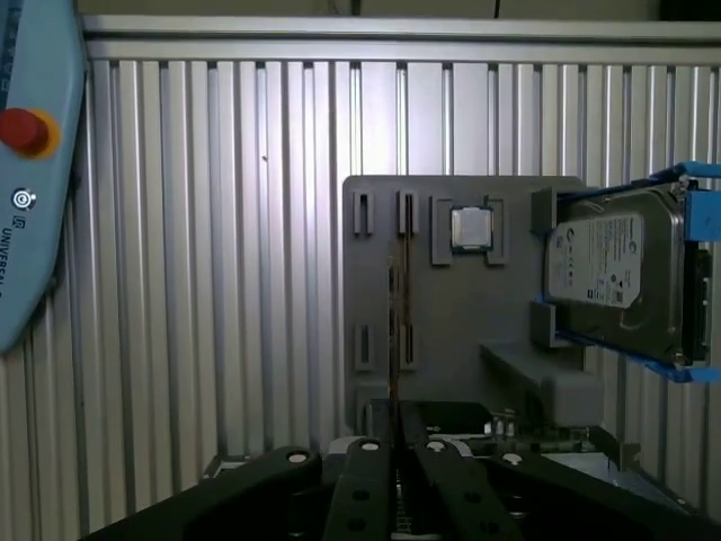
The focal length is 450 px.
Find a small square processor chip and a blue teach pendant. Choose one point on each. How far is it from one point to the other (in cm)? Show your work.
Small square processor chip: at (472, 229), depth: about 36.1 cm
Blue teach pendant: at (28, 169), depth: about 32.7 cm
Gap in the image plane: about 34.0 cm
Depth gap = 36.1 - 32.7 = 3.4 cm
Distance = sqrt(gap in the image plane^2 + depth gap^2) = sqrt(34.0^2 + 3.4^2) = 34.2 cm
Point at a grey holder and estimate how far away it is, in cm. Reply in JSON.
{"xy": [451, 327], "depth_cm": 37.6}
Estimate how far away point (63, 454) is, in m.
0.372
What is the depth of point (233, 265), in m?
0.371
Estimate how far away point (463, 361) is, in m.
0.379
